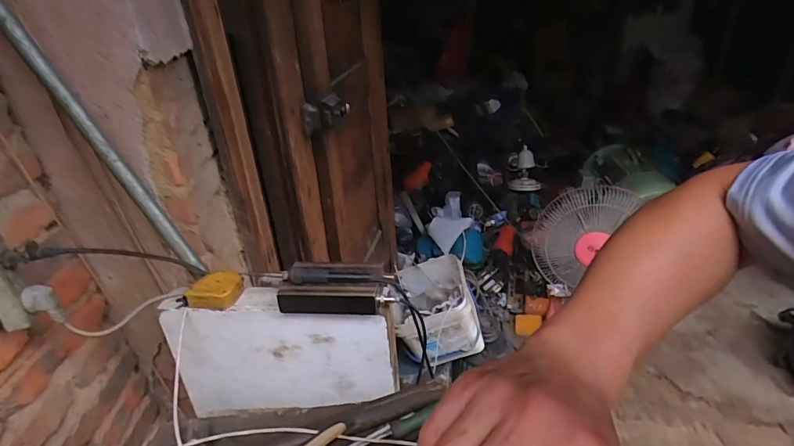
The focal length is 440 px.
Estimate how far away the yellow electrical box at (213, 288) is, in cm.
69.0
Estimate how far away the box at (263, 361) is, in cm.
73.4
